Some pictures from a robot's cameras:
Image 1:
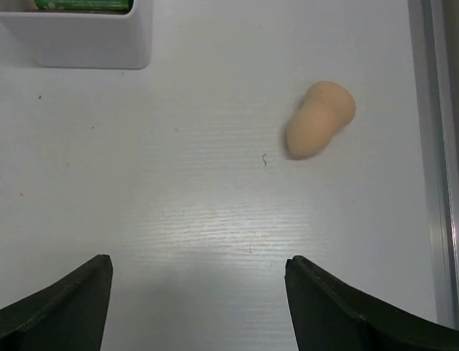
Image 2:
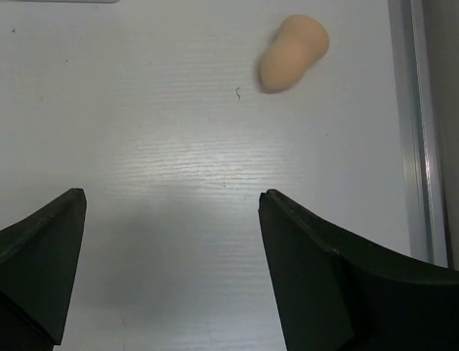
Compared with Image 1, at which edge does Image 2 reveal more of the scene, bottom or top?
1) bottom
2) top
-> 1
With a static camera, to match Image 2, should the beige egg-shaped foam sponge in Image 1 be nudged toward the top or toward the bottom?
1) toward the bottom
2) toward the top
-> 2
